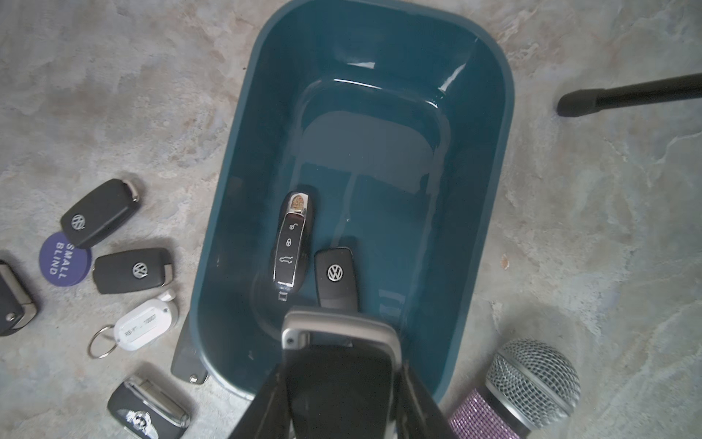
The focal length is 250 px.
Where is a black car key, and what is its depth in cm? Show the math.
Position in the image: (106, 207)
Opposite edges: (86, 195), (114, 229)
Size in pixels = sqrt((114 - 86)**2 + (229 - 195)**2) = 44 px
Physical size ~ 3.8 cm
Depth = focal length * physical size / size in pixels = 250 * 3.8 / 44 = 21.6 cm
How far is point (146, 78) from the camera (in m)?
0.241
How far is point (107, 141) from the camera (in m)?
0.241
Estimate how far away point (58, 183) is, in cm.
24.2
